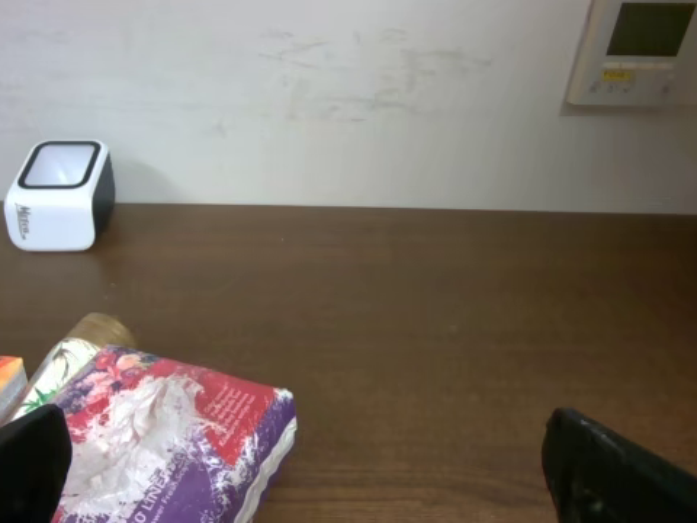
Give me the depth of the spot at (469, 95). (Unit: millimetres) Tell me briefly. The spot at (469, 95) has a depth from the camera of 588 millimetres.
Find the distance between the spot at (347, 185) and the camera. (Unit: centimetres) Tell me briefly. Along the camera's viewing axis, the spot at (347, 185) is 62.6 centimetres out.
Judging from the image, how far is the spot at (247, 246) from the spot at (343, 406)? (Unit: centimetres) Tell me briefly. Measured point to point, the spot at (247, 246) and the spot at (343, 406) are 25.3 centimetres apart.
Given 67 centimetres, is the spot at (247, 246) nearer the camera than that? Yes.
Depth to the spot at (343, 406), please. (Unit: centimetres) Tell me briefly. The camera sees the spot at (343, 406) at a depth of 32.9 centimetres.
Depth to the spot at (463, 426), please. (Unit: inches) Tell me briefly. From the viewpoint of this photo, the spot at (463, 426) is 12.7 inches away.
